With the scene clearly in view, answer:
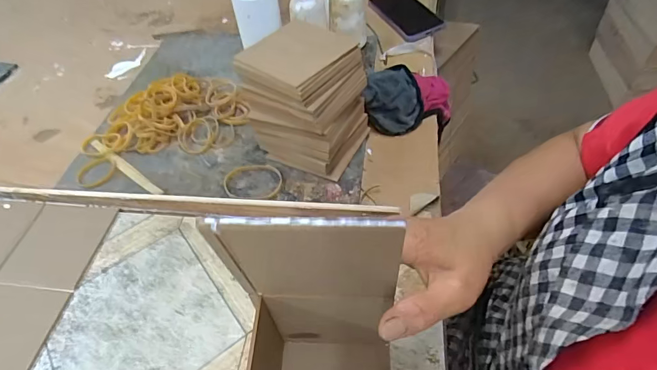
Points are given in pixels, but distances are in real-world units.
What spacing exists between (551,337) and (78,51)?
2.908 ft

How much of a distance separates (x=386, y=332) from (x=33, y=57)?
0.88 metres

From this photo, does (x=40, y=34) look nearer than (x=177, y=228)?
No

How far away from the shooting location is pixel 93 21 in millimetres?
814

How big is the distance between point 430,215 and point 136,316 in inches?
13.21

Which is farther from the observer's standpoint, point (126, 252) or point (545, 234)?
point (126, 252)

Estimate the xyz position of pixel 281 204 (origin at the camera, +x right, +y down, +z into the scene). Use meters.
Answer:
(-0.053, 0.022, 0.459)

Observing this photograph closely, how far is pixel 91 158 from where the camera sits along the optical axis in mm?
554

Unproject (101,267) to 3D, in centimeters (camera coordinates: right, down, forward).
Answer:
(-25.3, 9.2, 45.0)

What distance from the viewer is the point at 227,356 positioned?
379mm

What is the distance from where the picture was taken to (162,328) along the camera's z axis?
0.40m

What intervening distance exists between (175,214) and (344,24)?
1.293ft

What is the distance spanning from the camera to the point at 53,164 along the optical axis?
23.08 inches

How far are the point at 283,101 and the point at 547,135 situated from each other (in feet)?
4.61

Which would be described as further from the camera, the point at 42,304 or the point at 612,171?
the point at 42,304

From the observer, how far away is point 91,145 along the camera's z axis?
0.57 metres

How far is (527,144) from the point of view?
151.5 centimetres

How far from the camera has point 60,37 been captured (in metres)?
0.82

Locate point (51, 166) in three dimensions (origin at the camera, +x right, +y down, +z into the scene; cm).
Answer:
(-40.1, -2.7, 58.5)

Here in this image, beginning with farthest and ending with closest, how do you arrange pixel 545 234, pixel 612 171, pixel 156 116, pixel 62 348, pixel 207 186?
1. pixel 156 116
2. pixel 207 186
3. pixel 62 348
4. pixel 545 234
5. pixel 612 171

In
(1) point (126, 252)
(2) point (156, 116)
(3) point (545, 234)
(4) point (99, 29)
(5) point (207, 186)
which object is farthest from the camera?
(4) point (99, 29)

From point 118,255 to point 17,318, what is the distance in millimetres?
109

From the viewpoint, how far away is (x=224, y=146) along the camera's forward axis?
0.55 m
